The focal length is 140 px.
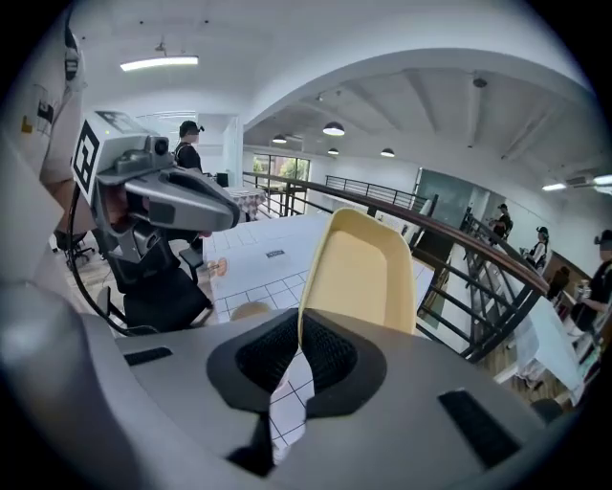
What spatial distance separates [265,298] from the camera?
447mm

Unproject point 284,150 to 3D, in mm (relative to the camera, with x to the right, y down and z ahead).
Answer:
(-771, -3938, 5730)

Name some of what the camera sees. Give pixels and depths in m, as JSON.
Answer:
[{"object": "dish", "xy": [363, 273], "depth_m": 0.153}]

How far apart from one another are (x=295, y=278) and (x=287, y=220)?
62.1cm

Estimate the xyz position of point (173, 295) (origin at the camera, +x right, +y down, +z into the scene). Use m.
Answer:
(-0.791, 0.338, 0.684)

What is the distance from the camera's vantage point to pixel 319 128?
5511mm

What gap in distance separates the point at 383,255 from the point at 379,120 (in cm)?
617.6

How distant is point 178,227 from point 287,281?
0.46 m

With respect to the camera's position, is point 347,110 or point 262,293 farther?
point 347,110

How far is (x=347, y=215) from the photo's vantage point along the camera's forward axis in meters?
0.16

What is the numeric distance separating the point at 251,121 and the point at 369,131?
5.04m

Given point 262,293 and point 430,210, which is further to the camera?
point 430,210

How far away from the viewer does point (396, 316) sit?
0.13 metres

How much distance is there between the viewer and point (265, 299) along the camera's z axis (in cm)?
44.3

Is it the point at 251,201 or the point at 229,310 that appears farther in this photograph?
the point at 251,201

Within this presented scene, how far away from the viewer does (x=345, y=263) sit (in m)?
0.15

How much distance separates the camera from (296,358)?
28.8 centimetres

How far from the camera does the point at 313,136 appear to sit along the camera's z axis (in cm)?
556.5
